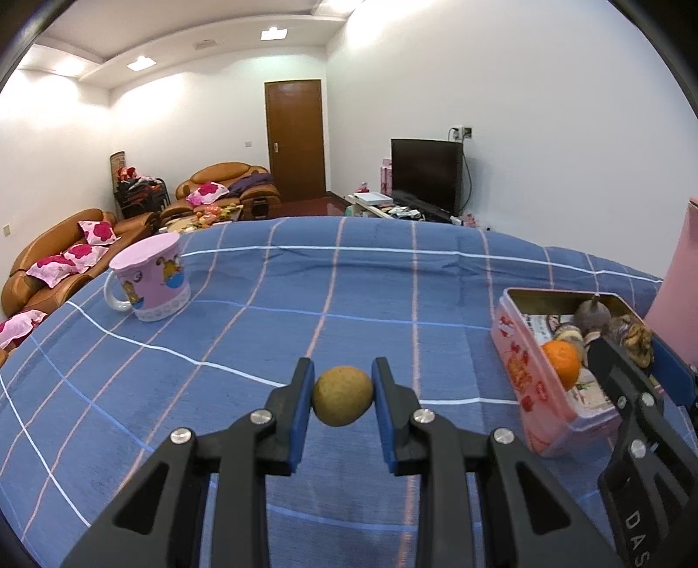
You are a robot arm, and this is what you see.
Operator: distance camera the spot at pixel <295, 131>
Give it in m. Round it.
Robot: 3.57 m.
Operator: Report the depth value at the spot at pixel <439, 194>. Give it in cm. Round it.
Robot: 148 cm.
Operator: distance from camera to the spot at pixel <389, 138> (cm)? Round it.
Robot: 213 cm.
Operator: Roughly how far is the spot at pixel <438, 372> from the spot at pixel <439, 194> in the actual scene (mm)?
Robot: 1553 mm.
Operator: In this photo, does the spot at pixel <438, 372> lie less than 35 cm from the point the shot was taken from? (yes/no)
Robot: Yes.
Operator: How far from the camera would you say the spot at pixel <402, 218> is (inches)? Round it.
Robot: 64 in.
